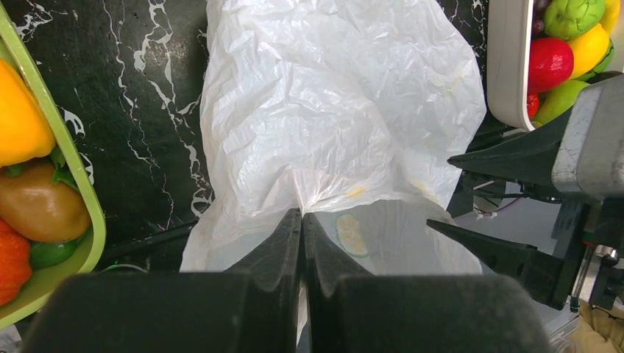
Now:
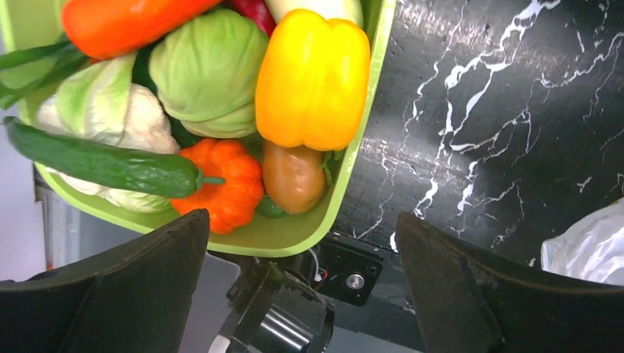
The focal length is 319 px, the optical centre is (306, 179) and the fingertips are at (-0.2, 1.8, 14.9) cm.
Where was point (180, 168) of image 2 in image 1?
out of view
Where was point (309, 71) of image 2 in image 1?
out of view
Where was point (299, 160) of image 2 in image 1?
[34, 189]
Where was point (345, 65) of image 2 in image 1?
out of view
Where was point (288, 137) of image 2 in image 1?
out of view
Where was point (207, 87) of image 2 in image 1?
out of view
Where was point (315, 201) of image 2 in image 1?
[85, 215]
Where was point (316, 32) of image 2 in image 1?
out of view
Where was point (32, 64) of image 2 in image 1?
out of view
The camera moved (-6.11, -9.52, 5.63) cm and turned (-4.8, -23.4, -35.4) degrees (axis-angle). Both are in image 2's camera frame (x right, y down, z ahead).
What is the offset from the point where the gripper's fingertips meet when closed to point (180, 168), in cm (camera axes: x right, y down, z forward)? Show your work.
Same point in image 1: out of view, so can't triangulate
Estimated depth ≈ 22.5 cm
Right of the camera = (x − centre x) × depth ÷ focal length = (180 − 306) × 22.5 ÷ 319 = -8.9 cm
Down from the camera = (y − centre y) × depth ÷ focal length = (168 − 179) × 22.5 ÷ 319 = -0.8 cm
From the fingertips = (right, down, depth) − fingertips = (-8.9, -0.8, 22.5) − (-0.2, 1.8, 14.9) = (-8.7, -2.6, 7.6) cm
Between the fingers? no
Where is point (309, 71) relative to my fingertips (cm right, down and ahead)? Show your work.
Same point in image 1: out of view, so can't triangulate
Estimated depth ≈ 18.1 cm
Right of the camera = (x − centre x) × depth ÷ focal length = (309 − 306) × 18.1 ÷ 319 = 0.2 cm
Down from the camera = (y − centre y) × depth ÷ focal length = (71 − 179) × 18.1 ÷ 319 = -6.1 cm
From the fingertips = (right, down, depth) − fingertips = (0.2, -6.1, 18.1) − (-0.2, 1.8, 14.9) = (0.4, -7.9, 3.2) cm
Between the fingers? no
